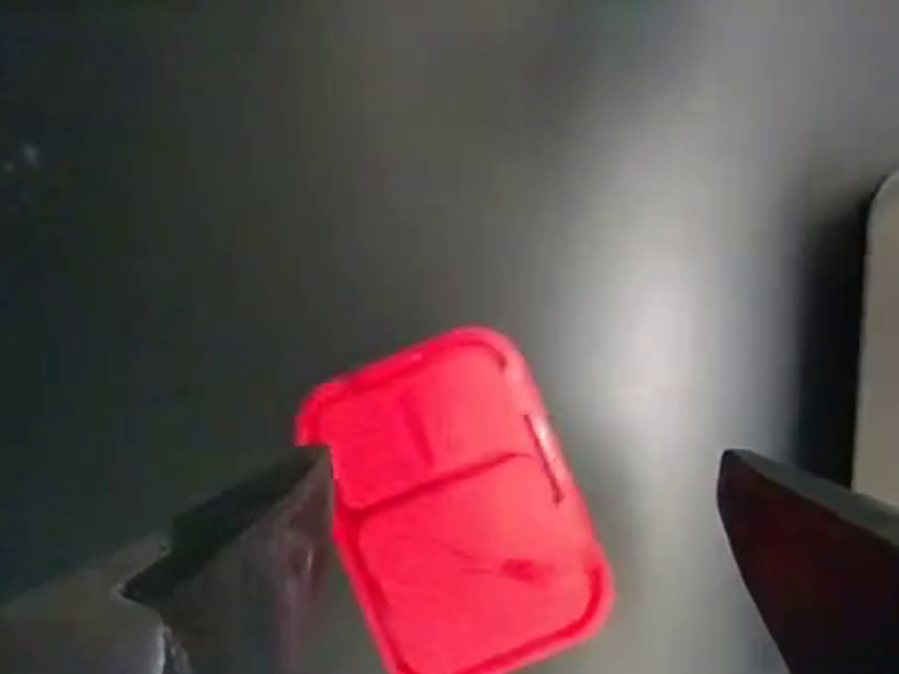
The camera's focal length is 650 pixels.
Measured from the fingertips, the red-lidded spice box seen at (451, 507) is 1.9 centimetres away.
